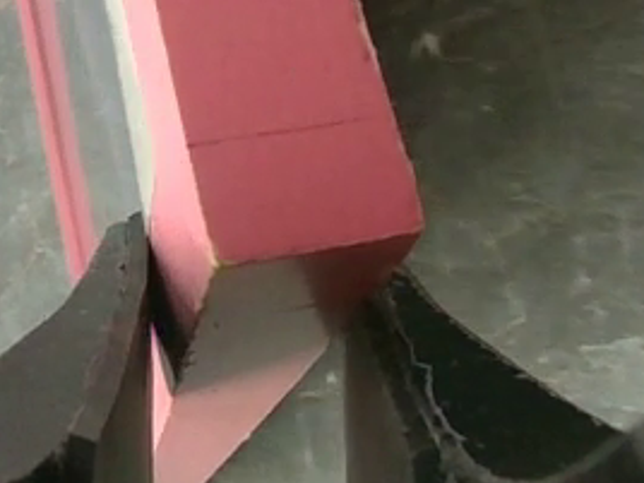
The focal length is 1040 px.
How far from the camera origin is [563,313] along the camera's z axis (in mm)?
290

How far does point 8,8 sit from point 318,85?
586 millimetres

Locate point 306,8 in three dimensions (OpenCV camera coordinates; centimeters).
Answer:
(-0.2, -2.3, 10.1)

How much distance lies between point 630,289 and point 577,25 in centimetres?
7.1

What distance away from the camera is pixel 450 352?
9.8 centimetres

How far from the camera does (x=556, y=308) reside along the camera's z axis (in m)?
0.292

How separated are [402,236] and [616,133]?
18.8 centimetres

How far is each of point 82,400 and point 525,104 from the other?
0.228 metres

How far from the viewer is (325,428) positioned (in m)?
0.386

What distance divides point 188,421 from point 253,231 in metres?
0.074

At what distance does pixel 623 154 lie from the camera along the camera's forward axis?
0.883ft

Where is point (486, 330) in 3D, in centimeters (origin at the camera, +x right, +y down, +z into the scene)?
(4.8, 2.6, 31.5)

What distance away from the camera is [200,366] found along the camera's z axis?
128 millimetres

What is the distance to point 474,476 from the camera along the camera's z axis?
2.54 inches

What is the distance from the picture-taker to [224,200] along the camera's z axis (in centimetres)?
9.4

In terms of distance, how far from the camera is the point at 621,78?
0.267 meters

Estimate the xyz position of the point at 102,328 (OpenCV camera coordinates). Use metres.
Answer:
(-0.021, 0.008, 0.101)
